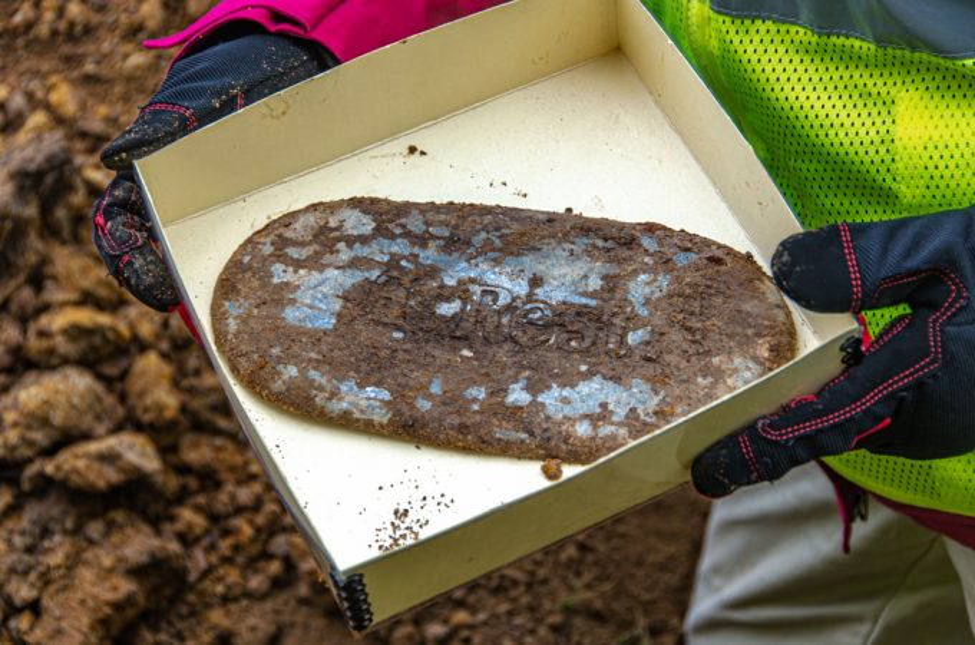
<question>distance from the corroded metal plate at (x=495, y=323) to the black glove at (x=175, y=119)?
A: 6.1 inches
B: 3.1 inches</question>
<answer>A</answer>
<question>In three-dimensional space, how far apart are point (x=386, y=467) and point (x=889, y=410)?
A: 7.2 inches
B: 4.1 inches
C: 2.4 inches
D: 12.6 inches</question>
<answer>A</answer>
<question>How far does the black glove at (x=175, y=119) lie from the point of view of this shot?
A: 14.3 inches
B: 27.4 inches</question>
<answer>B</answer>
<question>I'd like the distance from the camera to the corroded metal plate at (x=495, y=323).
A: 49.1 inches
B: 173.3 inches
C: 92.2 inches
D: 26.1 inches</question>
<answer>D</answer>
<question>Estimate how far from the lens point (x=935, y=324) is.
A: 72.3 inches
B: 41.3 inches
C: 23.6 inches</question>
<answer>C</answer>
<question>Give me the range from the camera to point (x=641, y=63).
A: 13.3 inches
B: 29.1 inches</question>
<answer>B</answer>
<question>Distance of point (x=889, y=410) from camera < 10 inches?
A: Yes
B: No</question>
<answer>B</answer>
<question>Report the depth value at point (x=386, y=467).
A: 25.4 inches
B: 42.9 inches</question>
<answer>A</answer>
